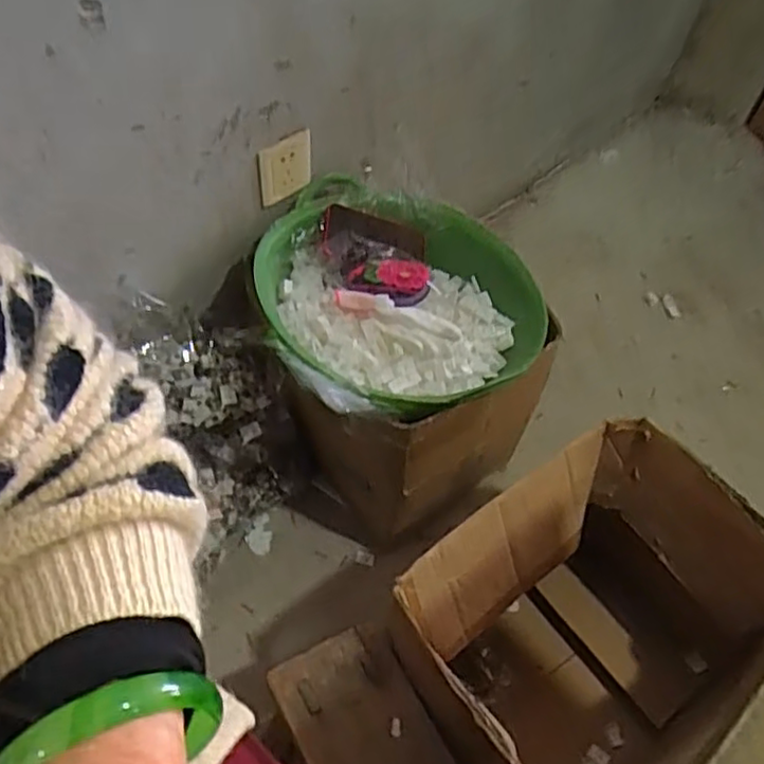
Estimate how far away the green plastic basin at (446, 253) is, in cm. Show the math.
Edges: (255, 297), (542, 297)
True size ~ 39.1 cm
Apparent size = 542 - 255 = 287 px
Focal length ~ 710 px
Distance from the camera = focal length * true size / apparent size = 710 * 39.1 / 287 = 96.7 cm
